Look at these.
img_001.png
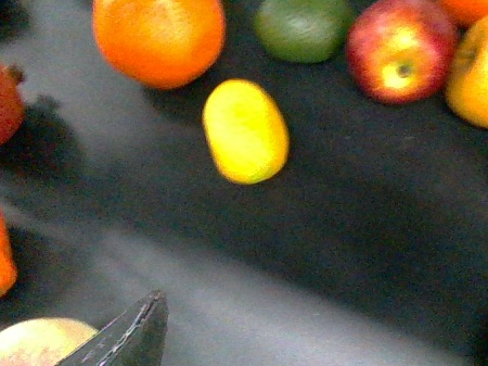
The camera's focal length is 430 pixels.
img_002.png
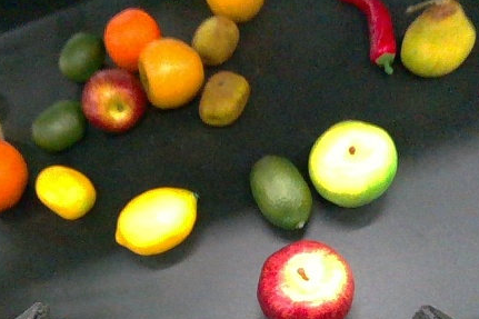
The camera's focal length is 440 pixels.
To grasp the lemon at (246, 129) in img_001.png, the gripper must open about 0.058 metres.
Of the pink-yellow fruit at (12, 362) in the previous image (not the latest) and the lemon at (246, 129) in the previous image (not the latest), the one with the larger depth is the lemon.
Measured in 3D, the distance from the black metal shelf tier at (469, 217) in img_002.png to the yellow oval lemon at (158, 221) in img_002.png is 0.308 metres.
